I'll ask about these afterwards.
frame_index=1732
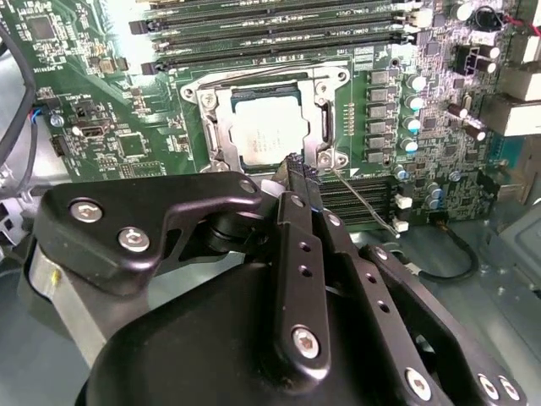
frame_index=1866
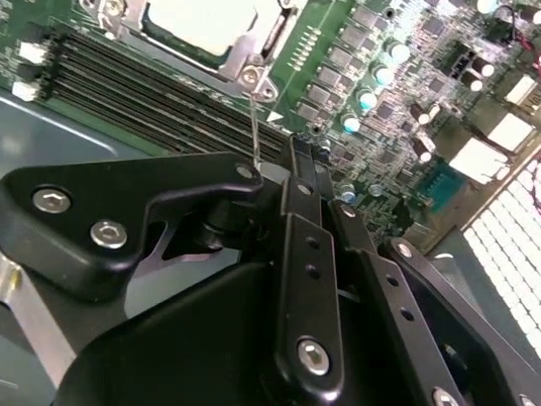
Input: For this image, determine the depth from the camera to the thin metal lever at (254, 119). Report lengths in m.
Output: 0.208
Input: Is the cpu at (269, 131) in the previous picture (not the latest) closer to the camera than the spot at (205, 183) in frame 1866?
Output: nope
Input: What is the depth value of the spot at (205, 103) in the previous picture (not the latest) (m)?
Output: 0.203
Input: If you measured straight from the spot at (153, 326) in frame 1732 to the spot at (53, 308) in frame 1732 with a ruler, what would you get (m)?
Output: 0.033
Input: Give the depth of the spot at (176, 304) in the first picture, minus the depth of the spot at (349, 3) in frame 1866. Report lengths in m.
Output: -0.112
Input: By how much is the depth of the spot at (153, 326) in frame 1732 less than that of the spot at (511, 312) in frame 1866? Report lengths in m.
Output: 0.100
